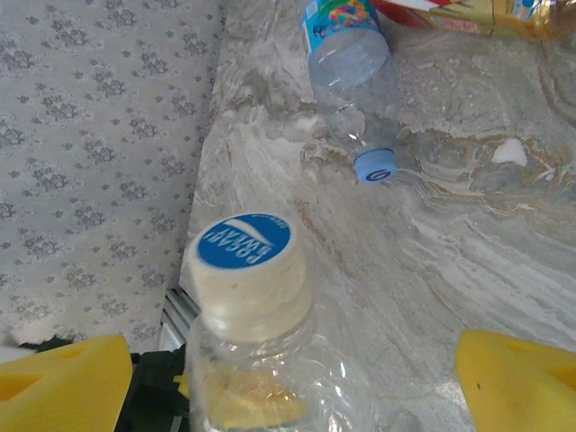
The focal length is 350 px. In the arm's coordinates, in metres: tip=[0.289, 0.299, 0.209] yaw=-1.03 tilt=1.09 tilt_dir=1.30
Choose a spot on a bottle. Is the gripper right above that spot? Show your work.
Bottle: at (351, 67)
Spot straight below the gripper: (553, 322)
Gap right in the image: about -0.083 m
Gap up in the image: about 0.198 m
Image right, in the arm's axes = (cos(yaw), sin(yaw)) = (cos(-1.03), sin(-1.03)) = (0.515, -0.857)
Image up, in the arm's axes = (-sin(yaw), cos(yaw)) = (0.857, 0.515)
Move = gap right * image right + gap up * image up = -0.083 * (0.515, -0.857) + 0.198 * (0.857, 0.515) = (0.127, 0.173) m
Goal = tip + move = (0.289, 0.299) + (0.127, 0.173) = (0.416, 0.472) m
Length of the move = sqrt(0.127^2 + 0.173^2) = 0.215 m
Lined up (within 0.02 m)? 0.215 >= 0.02, so no
